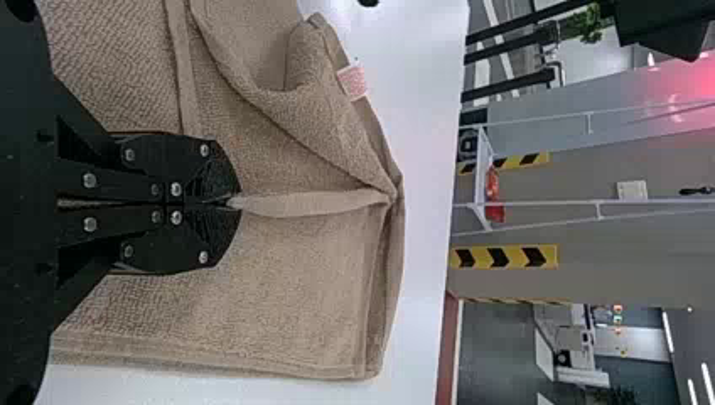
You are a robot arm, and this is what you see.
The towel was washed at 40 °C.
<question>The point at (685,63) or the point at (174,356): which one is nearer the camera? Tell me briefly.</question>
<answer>The point at (174,356) is closer.</answer>
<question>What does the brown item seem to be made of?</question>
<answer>It seems to be made of soft, textured terry fabric.</answer>
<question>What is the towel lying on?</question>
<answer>A white table</answer>
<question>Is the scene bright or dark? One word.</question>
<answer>Bright</answer>
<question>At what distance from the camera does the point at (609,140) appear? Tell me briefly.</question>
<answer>The camera is 2.05 metres from the point at (609,140).</answer>
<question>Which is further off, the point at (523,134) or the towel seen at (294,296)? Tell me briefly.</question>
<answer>The farther one is the point at (523,134).</answer>
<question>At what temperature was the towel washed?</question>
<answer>40 °C</answer>
